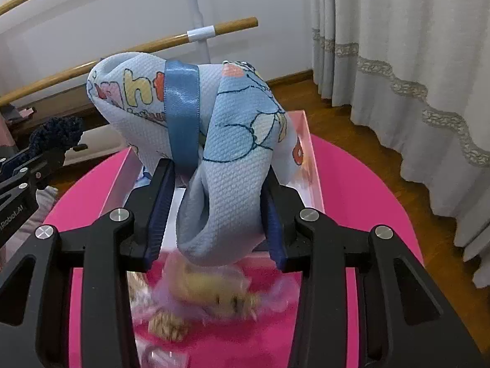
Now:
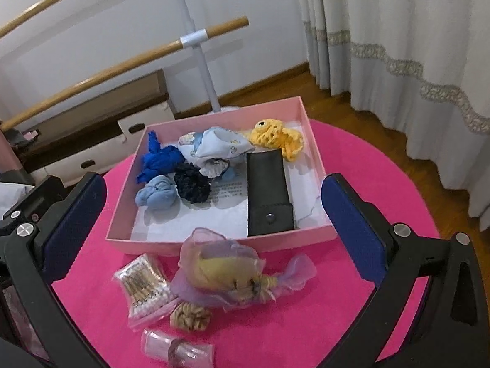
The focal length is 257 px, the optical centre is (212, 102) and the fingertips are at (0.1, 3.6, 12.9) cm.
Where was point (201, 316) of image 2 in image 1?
[180, 327]
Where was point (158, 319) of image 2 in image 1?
[137, 324]
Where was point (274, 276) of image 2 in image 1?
[257, 296]
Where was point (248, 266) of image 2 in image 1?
[233, 284]
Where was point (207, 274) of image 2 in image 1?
[190, 287]
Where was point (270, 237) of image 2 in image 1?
[258, 258]
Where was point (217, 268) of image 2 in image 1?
[201, 283]
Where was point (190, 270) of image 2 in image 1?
[174, 281]
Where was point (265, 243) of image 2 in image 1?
[252, 262]
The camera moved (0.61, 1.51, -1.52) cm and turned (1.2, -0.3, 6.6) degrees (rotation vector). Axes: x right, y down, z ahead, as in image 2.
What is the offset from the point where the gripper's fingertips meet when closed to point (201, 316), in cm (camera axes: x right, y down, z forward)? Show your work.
Match in image 1: (180, 327)
Lens distortion: too large to triangulate
Depth by eye ≈ 20.5 cm
Right of the camera ≈ -1.2 cm
Down from the camera ≈ 23.0 cm
From the fingertips = (right, down, depth) - fingertips = (-1.2, 23.0, 20.5) - (0.1, 3.6, 12.9) = (-1.3, 19.4, 7.6) cm
Would closing now pinch that exact spot? no
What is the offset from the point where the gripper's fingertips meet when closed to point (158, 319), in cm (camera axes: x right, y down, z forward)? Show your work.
Match in image 1: (137, 324)
Lens distortion: too large to triangulate
Depth by eye ≈ 21.6 cm
Right of the camera ≈ -6.4 cm
Down from the camera ≈ 25.5 cm
From the fingertips = (right, down, depth) - fingertips = (-6.4, 25.5, 21.6) - (0.1, 3.6, 12.9) = (-6.5, 21.9, 8.7) cm
Would closing now pinch that exact spot? no
